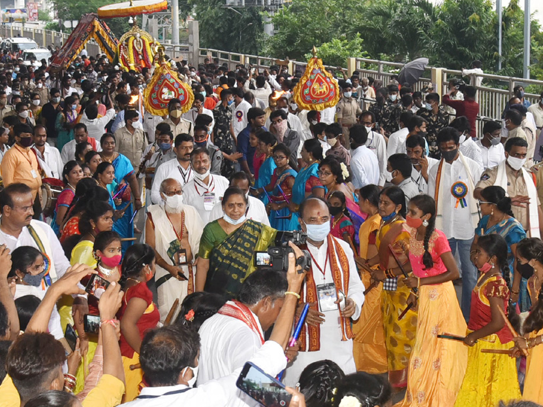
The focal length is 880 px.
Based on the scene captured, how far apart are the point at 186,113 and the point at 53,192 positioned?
3.51m

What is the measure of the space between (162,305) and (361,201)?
1.81 metres

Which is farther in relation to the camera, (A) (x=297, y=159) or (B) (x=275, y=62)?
(B) (x=275, y=62)

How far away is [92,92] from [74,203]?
8.39 meters

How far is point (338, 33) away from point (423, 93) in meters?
13.2

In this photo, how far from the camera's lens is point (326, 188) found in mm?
7495

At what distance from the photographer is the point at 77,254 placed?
6.05 metres

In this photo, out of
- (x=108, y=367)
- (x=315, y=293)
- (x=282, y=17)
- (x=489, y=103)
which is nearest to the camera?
(x=108, y=367)

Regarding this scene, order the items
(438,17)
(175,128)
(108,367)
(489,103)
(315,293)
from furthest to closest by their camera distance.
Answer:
(438,17) > (489,103) > (175,128) > (315,293) > (108,367)

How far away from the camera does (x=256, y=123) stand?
10951mm

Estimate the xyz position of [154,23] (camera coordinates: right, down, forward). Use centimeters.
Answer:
(-507, -778, 3782)

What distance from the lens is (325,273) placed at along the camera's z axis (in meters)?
5.79

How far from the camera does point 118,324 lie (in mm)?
5190

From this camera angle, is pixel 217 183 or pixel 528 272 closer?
pixel 528 272

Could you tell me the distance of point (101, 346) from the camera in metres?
4.29

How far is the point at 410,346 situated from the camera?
21.5 feet

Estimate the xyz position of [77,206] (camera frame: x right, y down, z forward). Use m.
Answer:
(-1.60, 0.02, 7.18)

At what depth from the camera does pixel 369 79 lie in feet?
66.1

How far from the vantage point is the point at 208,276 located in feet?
20.6

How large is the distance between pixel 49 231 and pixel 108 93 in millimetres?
9712

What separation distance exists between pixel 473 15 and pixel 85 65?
11066 mm

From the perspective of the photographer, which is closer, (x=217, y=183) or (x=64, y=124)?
(x=217, y=183)

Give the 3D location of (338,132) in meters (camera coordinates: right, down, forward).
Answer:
(0.73, -0.77, 9.59)
